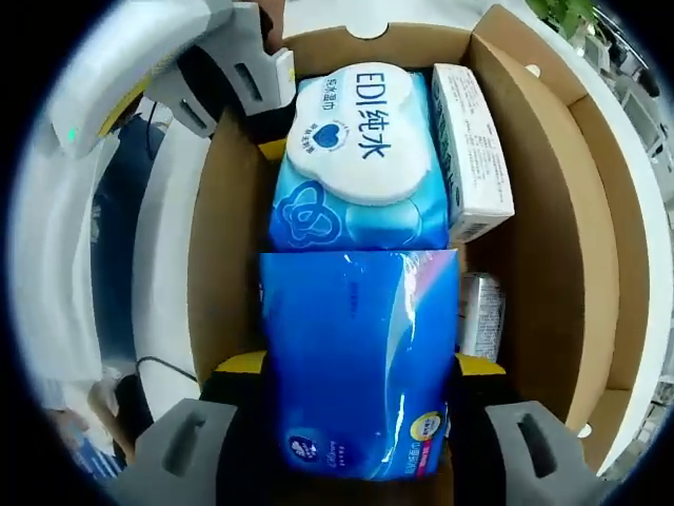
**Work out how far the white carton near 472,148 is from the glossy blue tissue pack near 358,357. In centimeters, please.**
11.2 centimeters.

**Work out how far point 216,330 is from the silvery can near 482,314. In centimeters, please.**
14.2 centimeters.

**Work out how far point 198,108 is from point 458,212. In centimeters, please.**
15.2 centimeters.

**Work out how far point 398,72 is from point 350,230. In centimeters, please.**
11.3 centimeters.

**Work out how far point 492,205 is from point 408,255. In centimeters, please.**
4.6 centimeters.

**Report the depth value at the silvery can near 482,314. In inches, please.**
4.2 inches.

